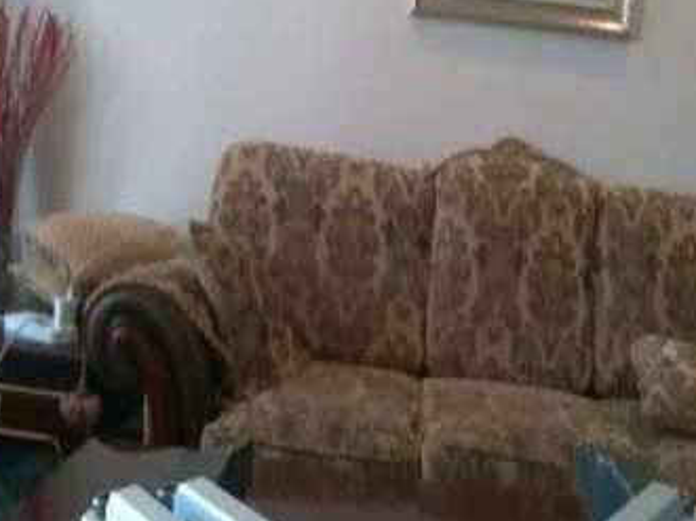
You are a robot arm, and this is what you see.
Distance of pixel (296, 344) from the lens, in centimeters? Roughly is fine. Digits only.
209

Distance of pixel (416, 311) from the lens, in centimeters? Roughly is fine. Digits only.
222

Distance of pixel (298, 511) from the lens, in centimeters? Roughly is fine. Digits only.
111

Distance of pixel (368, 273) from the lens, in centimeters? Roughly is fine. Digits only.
223

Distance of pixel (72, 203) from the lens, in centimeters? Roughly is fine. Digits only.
265

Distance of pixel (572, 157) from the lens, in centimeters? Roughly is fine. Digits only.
247

